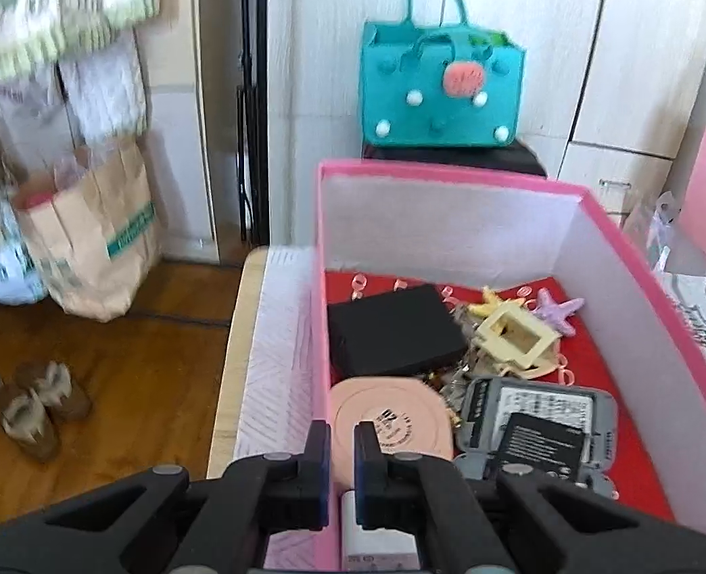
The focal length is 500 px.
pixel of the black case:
(395,338)
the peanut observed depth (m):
Not in the image.
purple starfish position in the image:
(558,314)
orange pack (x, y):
Not found.
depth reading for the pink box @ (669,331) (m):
0.257
